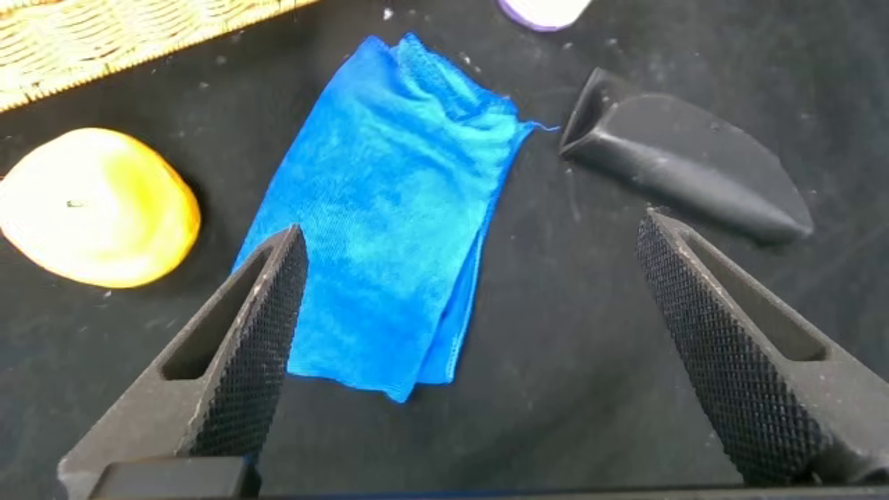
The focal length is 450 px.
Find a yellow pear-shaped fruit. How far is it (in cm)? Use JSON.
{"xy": [97, 206], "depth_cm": 16.3}
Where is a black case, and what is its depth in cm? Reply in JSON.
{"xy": [688, 153], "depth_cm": 27.7}
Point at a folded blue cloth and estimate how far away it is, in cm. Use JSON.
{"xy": [389, 209], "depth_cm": 23.4}
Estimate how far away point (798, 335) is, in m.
0.082
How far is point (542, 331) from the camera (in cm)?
27.4
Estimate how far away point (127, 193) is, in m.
0.174
